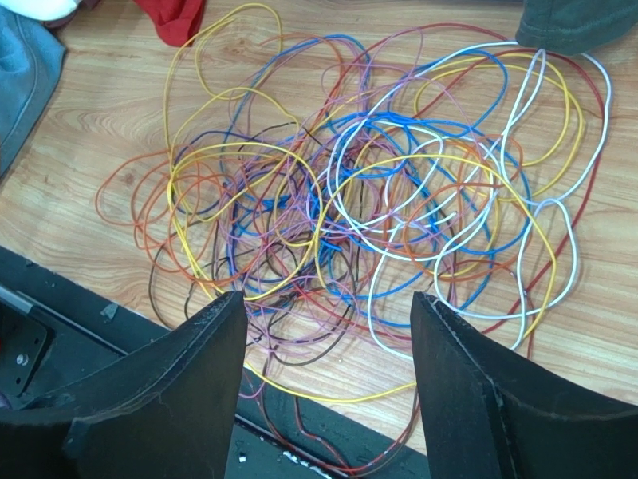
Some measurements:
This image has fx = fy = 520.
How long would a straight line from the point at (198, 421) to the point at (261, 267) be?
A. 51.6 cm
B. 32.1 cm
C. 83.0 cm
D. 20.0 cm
B.
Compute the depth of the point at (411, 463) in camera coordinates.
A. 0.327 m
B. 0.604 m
A.
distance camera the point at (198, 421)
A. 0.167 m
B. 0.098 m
B.
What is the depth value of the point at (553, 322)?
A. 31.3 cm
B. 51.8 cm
A.
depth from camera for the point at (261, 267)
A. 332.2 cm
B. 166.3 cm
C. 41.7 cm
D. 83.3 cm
C.
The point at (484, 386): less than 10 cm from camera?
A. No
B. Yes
B.
